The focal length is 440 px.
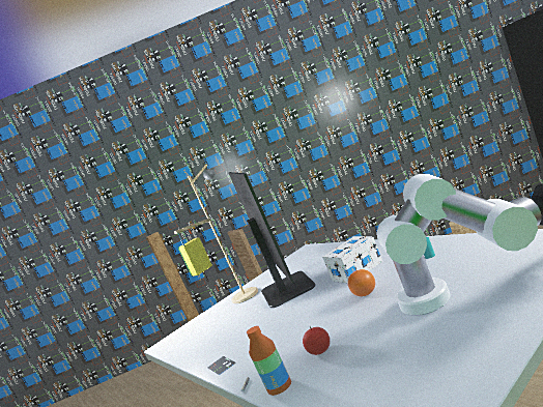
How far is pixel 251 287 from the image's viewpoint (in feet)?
5.553

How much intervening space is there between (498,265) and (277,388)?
2.016 ft

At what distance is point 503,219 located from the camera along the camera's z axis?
2.829 feet

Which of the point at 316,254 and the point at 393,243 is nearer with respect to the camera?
the point at 393,243

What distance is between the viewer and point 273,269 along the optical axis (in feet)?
4.910

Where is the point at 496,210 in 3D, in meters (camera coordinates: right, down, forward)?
(0.468, 0.016, 0.880)

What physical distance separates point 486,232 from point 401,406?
0.403 metres

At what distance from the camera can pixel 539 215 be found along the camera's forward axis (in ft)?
2.939

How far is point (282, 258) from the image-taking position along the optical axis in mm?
1243

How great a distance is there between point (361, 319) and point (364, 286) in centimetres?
11.2

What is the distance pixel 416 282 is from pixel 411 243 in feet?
0.326

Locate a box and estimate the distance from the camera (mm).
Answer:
(352, 258), 1349 mm

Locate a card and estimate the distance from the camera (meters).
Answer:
[221,365], 1.196 meters

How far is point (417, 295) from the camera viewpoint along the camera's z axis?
39.61 inches

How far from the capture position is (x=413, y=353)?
2.840 ft

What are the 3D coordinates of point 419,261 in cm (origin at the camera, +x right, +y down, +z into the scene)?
(34.2, 13.5, 99.2)

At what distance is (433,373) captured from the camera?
78.3 cm

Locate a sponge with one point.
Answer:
[195, 257]

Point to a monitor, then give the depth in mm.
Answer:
(299, 277), 1578 mm
